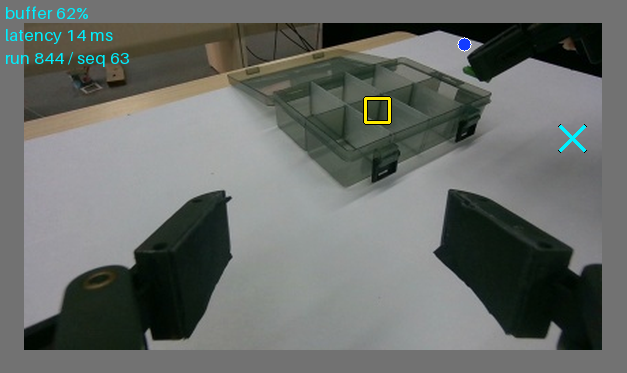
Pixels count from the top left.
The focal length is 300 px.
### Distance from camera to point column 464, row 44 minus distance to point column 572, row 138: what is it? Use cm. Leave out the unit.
22.1

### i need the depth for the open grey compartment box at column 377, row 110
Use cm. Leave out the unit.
31.6

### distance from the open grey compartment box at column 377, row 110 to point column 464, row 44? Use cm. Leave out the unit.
37.2

